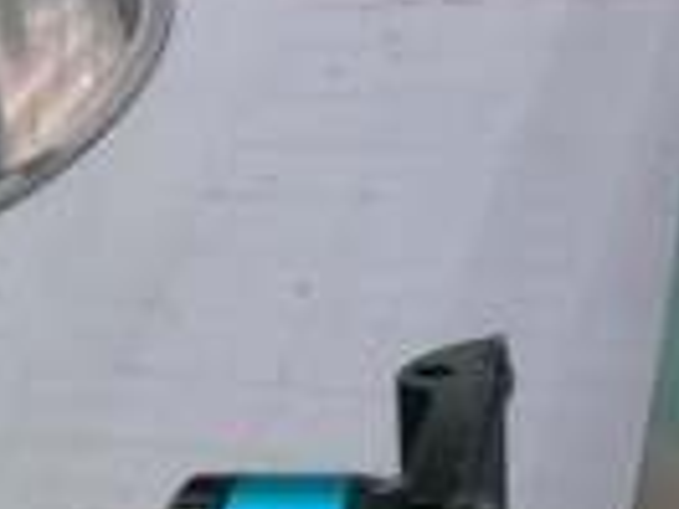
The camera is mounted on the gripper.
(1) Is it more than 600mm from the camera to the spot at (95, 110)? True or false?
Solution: False
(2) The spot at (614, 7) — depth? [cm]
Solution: 31.1cm
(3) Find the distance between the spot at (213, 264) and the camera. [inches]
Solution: 12.0in
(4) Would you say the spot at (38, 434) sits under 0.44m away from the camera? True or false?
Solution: True
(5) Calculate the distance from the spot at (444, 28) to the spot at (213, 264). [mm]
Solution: 98mm
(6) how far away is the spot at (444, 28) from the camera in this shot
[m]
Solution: 0.335m
